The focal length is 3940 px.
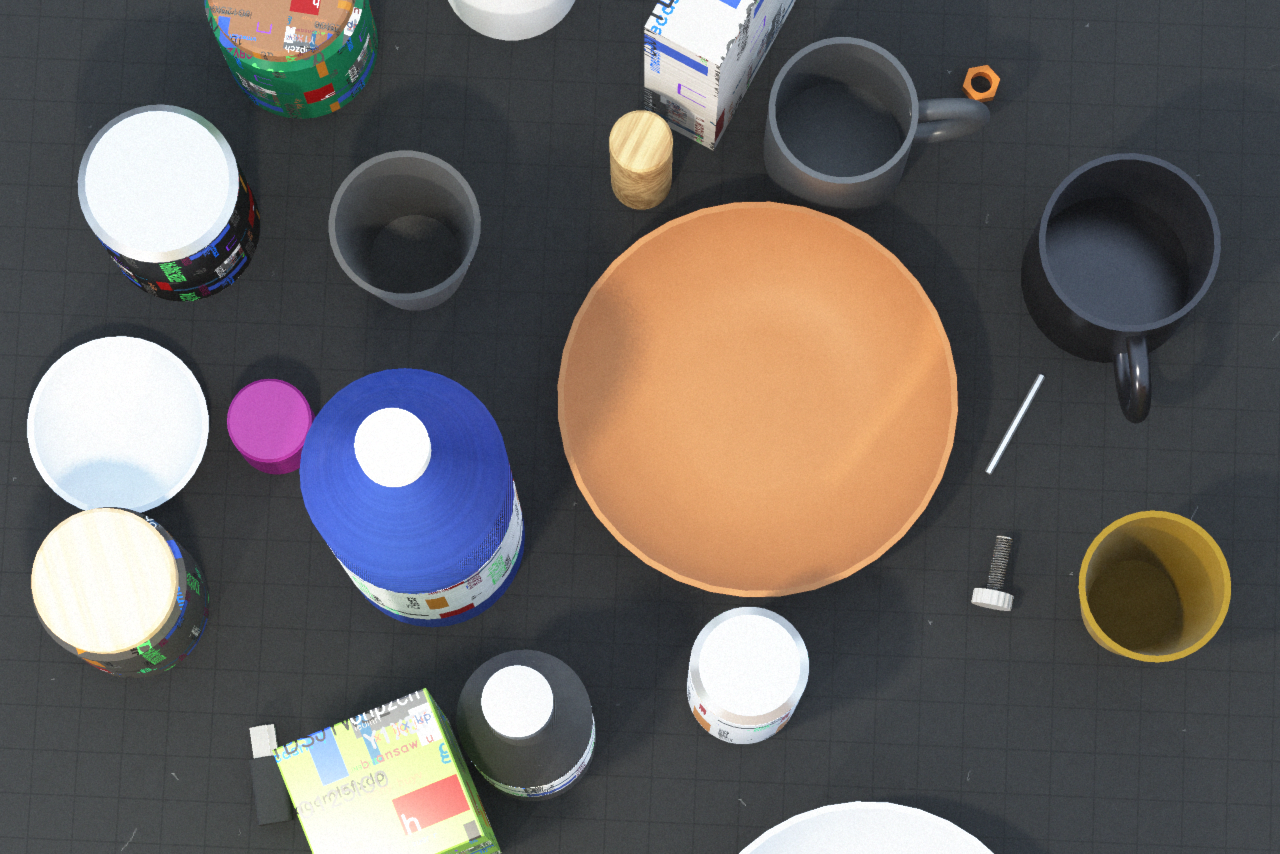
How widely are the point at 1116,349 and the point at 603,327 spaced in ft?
0.80

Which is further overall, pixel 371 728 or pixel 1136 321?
pixel 1136 321

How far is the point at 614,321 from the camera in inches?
74.15

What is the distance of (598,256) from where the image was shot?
1.91 m

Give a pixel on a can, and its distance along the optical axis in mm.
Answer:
(169, 202), 1803 mm

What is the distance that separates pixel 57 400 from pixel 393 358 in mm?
162

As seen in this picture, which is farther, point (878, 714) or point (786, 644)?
point (878, 714)

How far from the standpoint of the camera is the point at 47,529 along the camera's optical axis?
189.2cm

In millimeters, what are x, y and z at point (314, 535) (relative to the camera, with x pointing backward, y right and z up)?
(-1891, -156, -52)

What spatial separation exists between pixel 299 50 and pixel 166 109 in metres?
0.07

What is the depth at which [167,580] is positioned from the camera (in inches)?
69.64

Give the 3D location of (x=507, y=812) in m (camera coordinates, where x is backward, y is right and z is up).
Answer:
(-1.872, -0.063, -0.183)

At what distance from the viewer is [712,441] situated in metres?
1.89

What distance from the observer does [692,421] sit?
1.90m

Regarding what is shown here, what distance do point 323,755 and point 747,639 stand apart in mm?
201

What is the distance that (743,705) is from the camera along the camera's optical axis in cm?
174.5

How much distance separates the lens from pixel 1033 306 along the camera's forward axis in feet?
6.19
